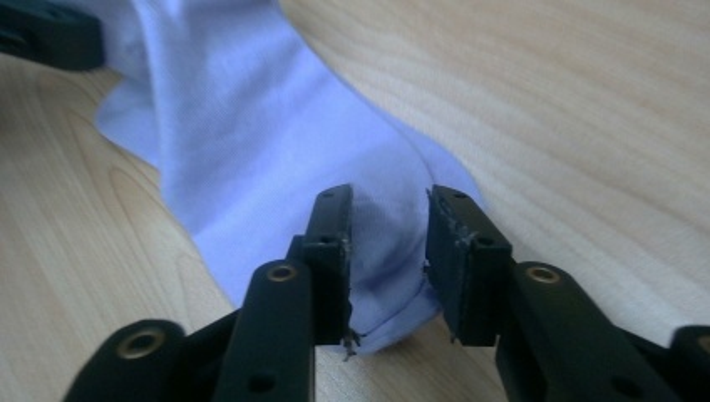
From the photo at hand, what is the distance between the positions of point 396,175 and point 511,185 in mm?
46

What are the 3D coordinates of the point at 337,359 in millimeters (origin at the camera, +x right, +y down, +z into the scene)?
(-5, 49, 113)

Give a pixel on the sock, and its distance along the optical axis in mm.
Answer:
[252, 126], 140 mm

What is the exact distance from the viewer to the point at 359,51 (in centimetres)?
16.3

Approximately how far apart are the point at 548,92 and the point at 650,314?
0.082 m

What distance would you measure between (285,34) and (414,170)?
89 millimetres

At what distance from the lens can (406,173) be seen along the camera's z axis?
0.368 ft

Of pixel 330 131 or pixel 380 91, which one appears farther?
pixel 380 91

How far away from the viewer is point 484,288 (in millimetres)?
73

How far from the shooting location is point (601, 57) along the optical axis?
140 millimetres

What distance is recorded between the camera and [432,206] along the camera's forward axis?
0.305ft

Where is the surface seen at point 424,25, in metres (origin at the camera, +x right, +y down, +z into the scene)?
(0.031, -0.078, 0.161)

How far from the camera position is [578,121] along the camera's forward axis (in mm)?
133

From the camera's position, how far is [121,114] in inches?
6.53

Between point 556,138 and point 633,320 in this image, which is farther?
point 556,138

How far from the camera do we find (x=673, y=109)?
12.8cm

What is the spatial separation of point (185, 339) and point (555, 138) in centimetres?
13.3

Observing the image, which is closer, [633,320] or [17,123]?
[633,320]
